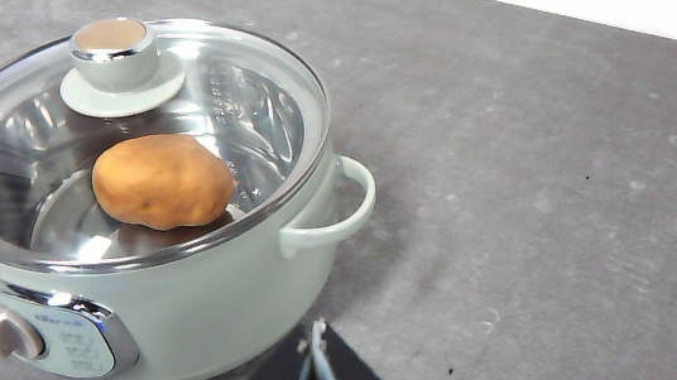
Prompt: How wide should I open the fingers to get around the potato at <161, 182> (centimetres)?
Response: Around 6.4 centimetres.

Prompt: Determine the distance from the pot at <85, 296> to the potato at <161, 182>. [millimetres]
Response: Around 107 millimetres.

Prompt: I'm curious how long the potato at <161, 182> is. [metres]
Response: Around 0.092 metres.

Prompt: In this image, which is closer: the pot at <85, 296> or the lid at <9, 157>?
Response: The pot.

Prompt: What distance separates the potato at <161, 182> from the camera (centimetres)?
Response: Around 36.8 centimetres.

